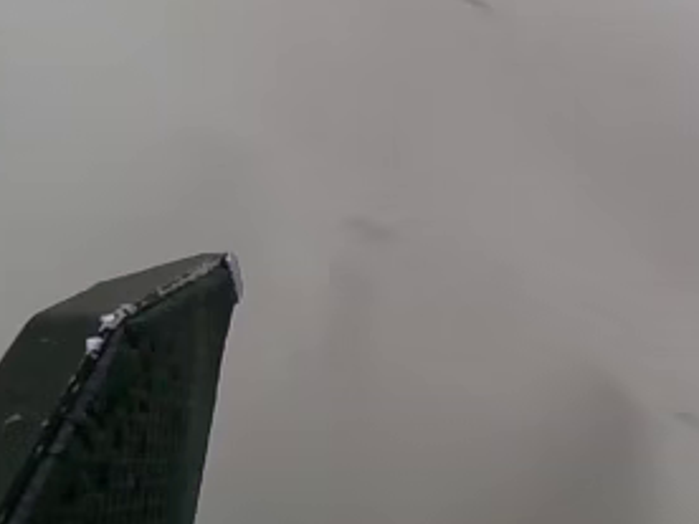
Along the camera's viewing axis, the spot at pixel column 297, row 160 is 0.129 m out.
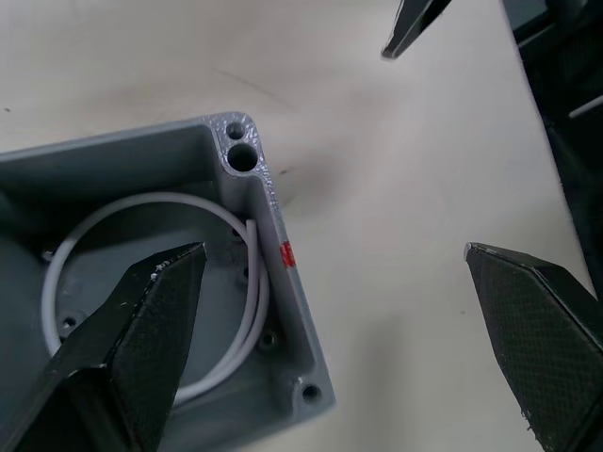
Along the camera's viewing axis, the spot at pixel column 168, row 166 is 0.108 m out.
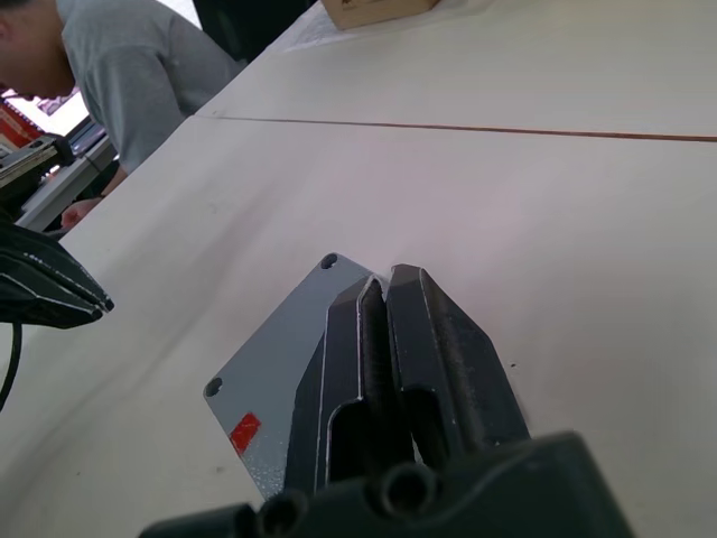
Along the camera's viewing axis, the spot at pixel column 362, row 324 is 0.074 m out.
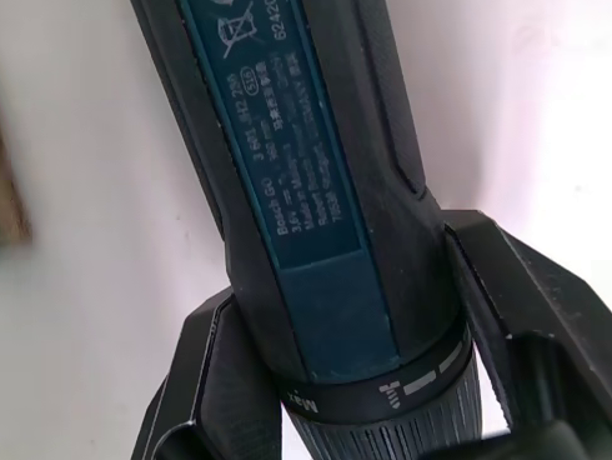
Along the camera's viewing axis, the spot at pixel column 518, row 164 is 0.098 m out.
